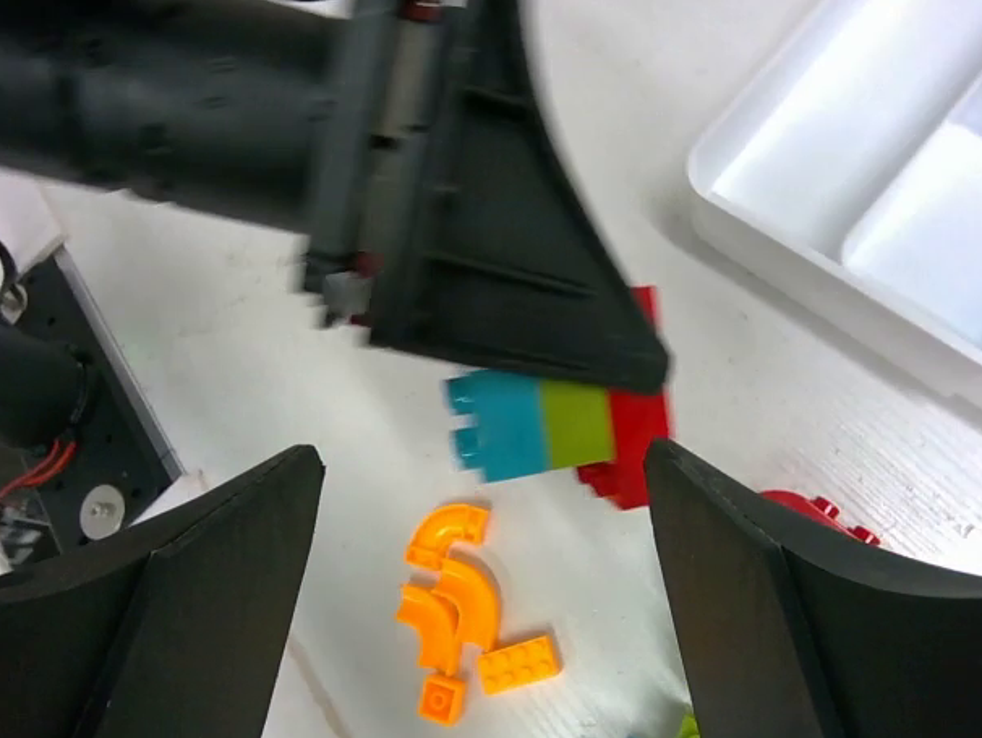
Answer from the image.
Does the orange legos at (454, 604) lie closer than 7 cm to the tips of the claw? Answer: no
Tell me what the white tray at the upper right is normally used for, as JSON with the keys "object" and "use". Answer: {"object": "white tray", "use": "holding or sorting small items"}
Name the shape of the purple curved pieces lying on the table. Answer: The curved pieces on the table are orange, not purple, and they are shaped like bent arcs.
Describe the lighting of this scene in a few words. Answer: Bright, with soft shadows
